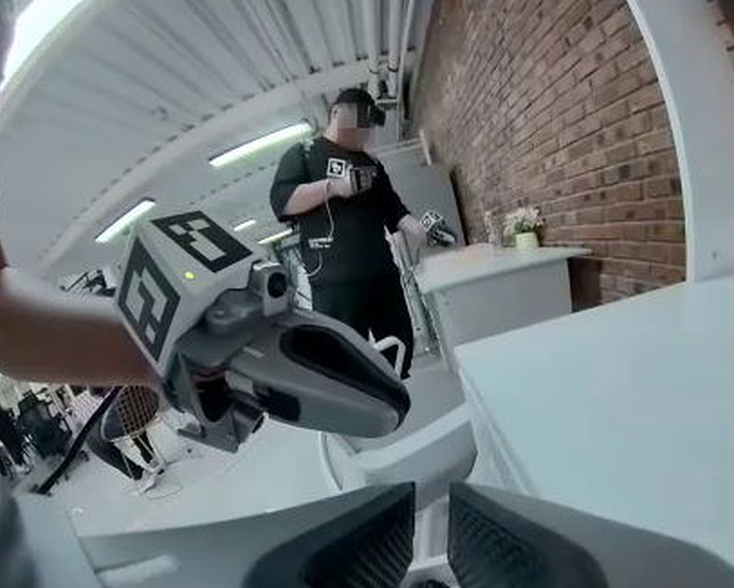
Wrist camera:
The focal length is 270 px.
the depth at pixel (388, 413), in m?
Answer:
~0.16 m
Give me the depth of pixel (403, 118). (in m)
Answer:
~3.16 m
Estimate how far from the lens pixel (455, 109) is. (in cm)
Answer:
~174 cm
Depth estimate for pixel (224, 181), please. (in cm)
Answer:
~432 cm
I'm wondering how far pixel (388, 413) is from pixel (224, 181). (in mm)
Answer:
~5123 mm
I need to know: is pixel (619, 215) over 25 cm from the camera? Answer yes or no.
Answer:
yes
